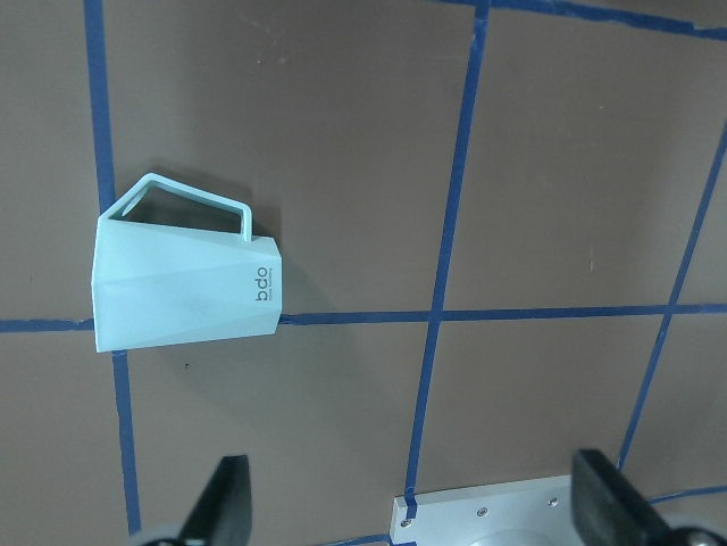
1. At what distance from the camera does the point at (393, 332) appear?
A. 1617 millimeters B. 436 millimeters C. 3115 millimeters D. 840 millimeters
B
2. How far does the camera sit from the point at (710, 472)?
A. 618 millimeters B. 335 millimeters C. 1139 millimeters
A
3. Work out whether the point at (509, 482) or the point at (682, 156) is the more distant one.
A. the point at (682, 156) B. the point at (509, 482)
B
4. Which one is deeper in the image, the point at (465, 485) or the point at (228, 516)?
A. the point at (228, 516) B. the point at (465, 485)
B
5. From where this photo was taken, how far away is the point at (219, 529)?
A. 199 millimeters B. 115 millimeters
B
6. Distance from the point at (219, 529) to the point at (465, 485)?
A. 305 millimeters B. 453 millimeters C. 671 millimeters
B
7. Please give distance of the point at (710, 472) from the point at (228, 516).
A. 684 millimeters B. 1498 millimeters C. 462 millimeters D. 1012 millimeters
A
